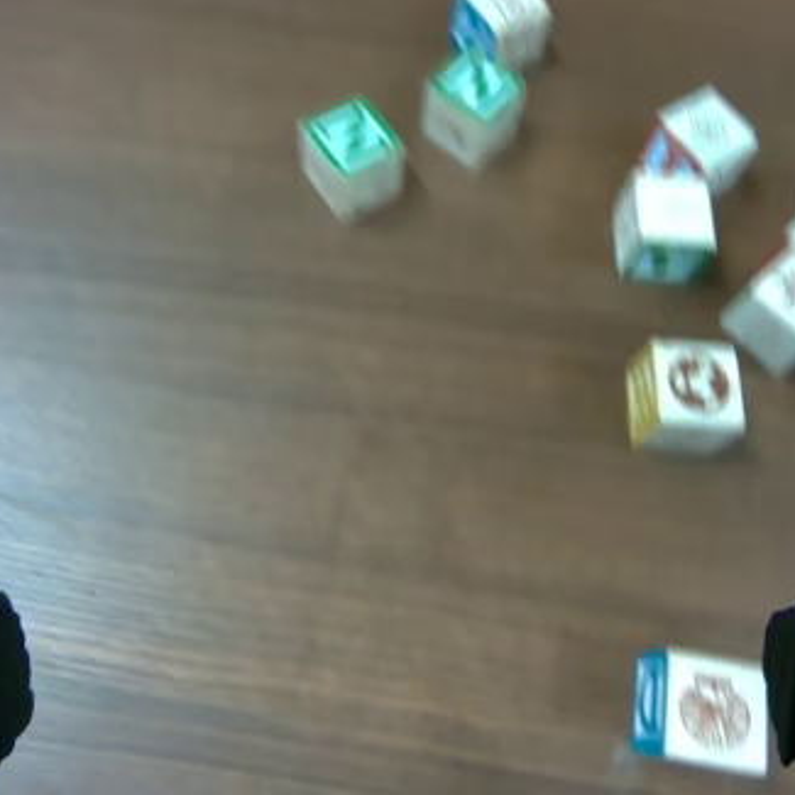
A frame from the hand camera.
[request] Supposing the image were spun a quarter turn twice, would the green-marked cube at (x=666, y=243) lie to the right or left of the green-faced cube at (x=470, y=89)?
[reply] left
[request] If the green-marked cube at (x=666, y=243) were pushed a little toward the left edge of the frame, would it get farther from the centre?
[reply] no
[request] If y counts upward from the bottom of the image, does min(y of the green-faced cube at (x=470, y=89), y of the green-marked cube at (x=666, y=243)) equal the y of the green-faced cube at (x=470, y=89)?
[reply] no
